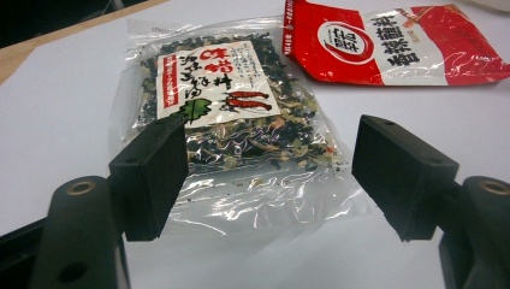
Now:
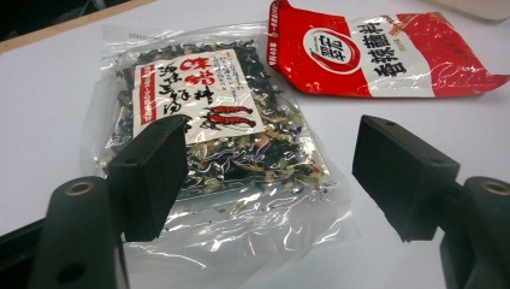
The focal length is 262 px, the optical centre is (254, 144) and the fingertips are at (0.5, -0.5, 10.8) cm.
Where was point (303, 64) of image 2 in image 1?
[317, 55]
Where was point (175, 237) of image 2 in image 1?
[196, 207]
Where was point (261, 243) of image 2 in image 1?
[277, 215]
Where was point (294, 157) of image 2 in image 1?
[307, 137]
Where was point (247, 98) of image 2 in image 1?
[263, 84]
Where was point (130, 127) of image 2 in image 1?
[154, 109]
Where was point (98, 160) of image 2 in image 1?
[124, 139]
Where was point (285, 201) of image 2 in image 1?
[299, 177]
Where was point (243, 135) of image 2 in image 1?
[260, 117]
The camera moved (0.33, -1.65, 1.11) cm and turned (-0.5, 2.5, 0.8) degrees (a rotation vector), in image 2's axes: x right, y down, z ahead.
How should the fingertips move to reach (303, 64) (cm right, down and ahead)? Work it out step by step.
Same point in image 1: (317, 55)
Lens distortion: small, but the shift is too small to rely on once the turn is undone
Estimated depth ≈ 26.3 cm
Right of the camera = (x - centre x) · depth / focal length = (303 - 254) · 26.3 / 262 = 4.9 cm
Down from the camera = (y - centre y) · depth / focal length = (64 - 144) · 26.3 / 262 = -8.0 cm
Offset = (right, down, depth) - fingertips = (4.9, -8.0, 26.3) - (0.5, -0.5, 10.8) = (4.4, -7.5, 15.5) cm
Between the fingers? no
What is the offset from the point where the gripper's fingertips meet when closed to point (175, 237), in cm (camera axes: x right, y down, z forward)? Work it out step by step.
Same point in image 1: (196, 207)
Lens distortion: small
Corrected for the turn = (196, 207) rotated by (0.5, -2.5, -0.8) degrees = (185, 206)
Shift in y = 206 - 237 = -31 px
Pixels from centre = 206 - 144 = 62 px
Depth = (focal length · move down - pixels from centre · move ahead) / shift = (262 · (-1.65) - 62 · 1.11) / (-31) = (-432.3 - 68.82) / (-31) = -501.12 / (-31) = 16.2 cm
Right of the camera = (x - centre x) · depth / focal length = (175 - 254) · 16.2 / 262 = -4.9 cm
Down from the camera = (y - centre y) · depth / focal length = (237 - 144) · 16.2 / 262 = 5.8 cm
Offset = (right, down, depth) - fingertips = (-4.9, 5.8, 16.2) - (0.5, -0.5, 10.8) = (-5.4, 6.3, 5.4) cm
Between the fingers? no
